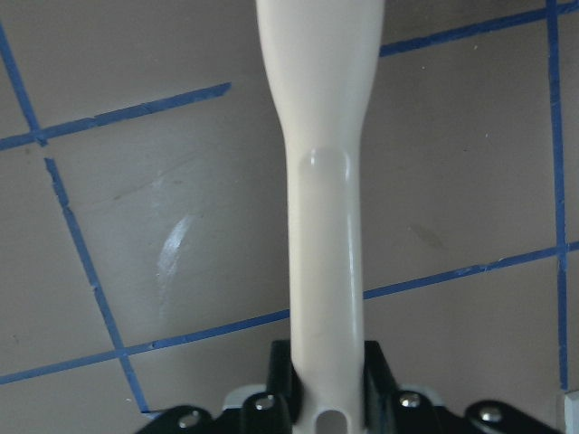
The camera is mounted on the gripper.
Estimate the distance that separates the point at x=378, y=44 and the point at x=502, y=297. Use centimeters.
40.3 cm

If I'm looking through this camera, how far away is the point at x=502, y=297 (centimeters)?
45.8 cm

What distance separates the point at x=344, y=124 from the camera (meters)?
0.135 m

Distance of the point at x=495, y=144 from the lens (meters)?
0.408 m

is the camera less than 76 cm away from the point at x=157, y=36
yes

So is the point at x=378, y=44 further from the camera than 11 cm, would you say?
yes

